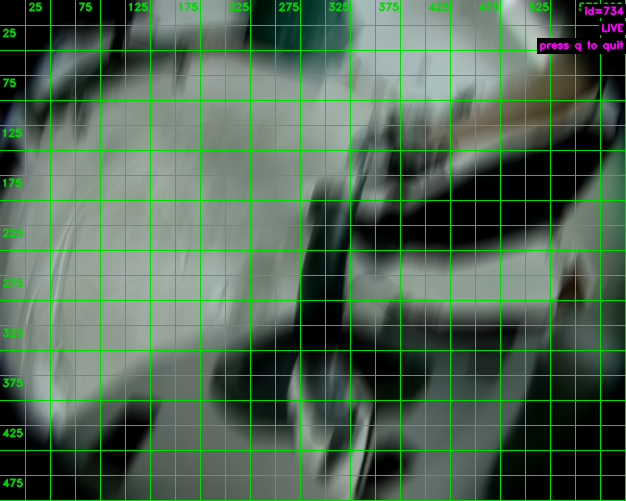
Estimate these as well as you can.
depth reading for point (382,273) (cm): 39.2
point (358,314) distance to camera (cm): 32.1
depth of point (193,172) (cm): 22.1
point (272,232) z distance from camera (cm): 27.3
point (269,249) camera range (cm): 26.2
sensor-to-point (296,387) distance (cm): 20.2
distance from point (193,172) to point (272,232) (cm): 20.4
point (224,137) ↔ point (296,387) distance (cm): 54.6
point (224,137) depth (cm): 27.1
